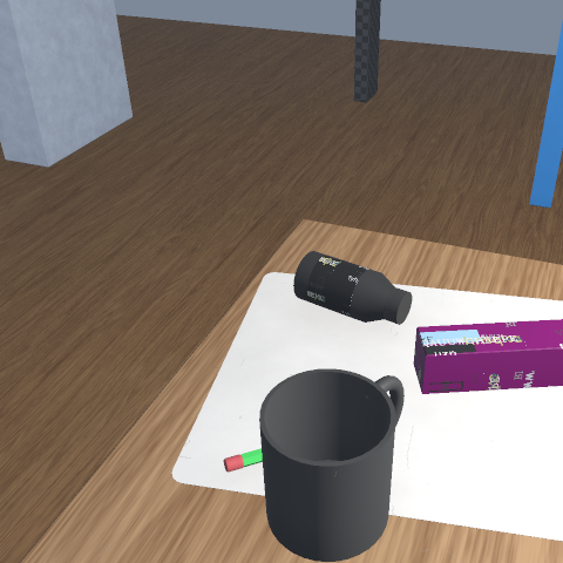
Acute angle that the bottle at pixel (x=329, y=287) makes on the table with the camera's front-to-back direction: 54 degrees
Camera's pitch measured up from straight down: 56 degrees
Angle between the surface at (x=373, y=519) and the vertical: 0 degrees
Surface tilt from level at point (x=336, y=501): 90 degrees
